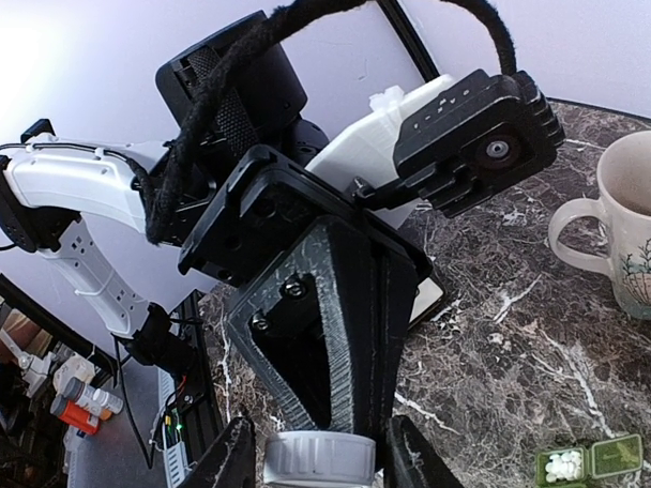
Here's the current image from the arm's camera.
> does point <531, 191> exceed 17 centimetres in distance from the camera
Yes
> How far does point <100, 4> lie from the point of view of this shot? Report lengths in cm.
47 centimetres
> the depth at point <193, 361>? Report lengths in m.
0.57 metres
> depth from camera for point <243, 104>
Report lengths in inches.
7 inches
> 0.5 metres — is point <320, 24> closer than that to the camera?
No
